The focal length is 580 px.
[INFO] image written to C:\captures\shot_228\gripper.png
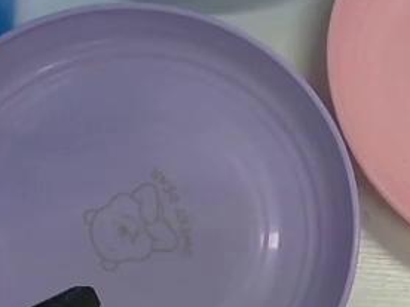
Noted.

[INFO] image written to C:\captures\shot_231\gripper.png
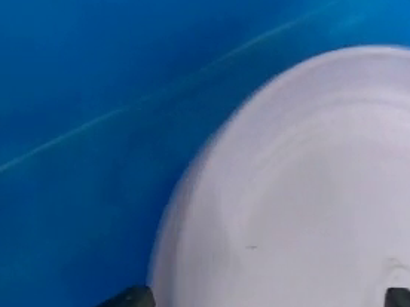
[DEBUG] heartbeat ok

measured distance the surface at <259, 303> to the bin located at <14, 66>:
0.12 metres.
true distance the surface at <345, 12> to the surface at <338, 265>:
0.13 metres.
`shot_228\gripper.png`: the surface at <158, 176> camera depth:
0.28 metres.
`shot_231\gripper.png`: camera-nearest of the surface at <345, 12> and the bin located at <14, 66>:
The bin located at <14, 66>.
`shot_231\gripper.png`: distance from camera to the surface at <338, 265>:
0.22 metres.
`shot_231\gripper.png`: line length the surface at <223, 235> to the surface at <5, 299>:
0.08 metres.
